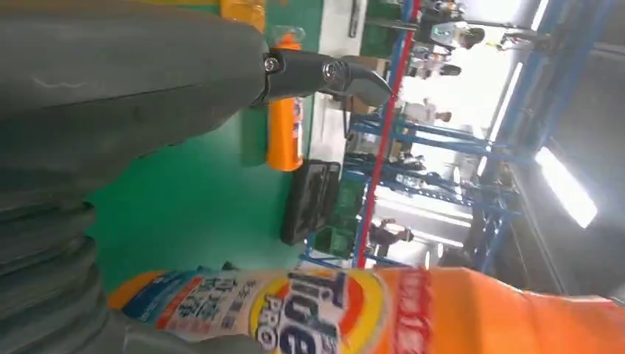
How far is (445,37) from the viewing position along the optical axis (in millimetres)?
2856

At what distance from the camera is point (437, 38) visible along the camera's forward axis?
288.4cm
